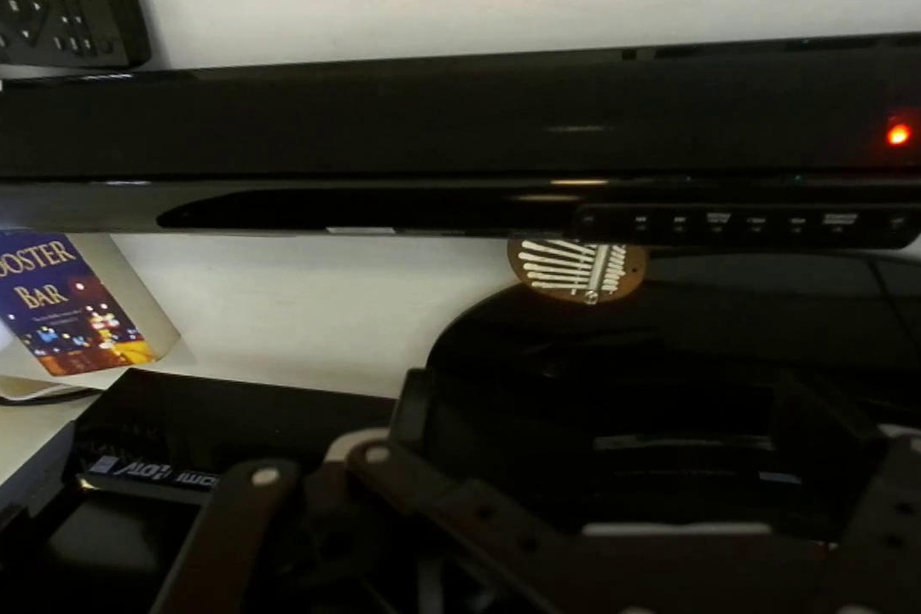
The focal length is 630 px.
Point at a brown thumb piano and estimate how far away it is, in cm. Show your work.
Pixel: (580, 271)
Edges: (510, 266), (643, 278)
Apparent size = √((643 − 510)² + (278 − 266)²) = 134 px
Actual size ≈ 6.7 cm
Depth = focal length × actual size ÷ apparent size = 630 × 6.7 ÷ 134 = 31.5 cm
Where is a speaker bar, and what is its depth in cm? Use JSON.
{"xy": [419, 127], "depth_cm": 24.4}
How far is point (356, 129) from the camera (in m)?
0.25
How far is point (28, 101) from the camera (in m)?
0.29
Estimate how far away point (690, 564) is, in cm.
8.9
